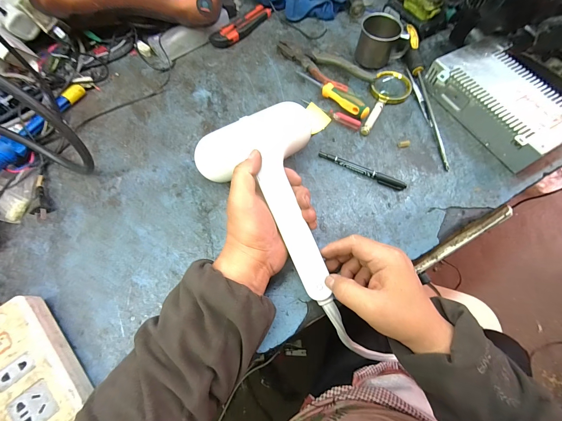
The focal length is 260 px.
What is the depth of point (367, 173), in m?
0.40
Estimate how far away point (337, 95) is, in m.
0.44
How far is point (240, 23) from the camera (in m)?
0.51
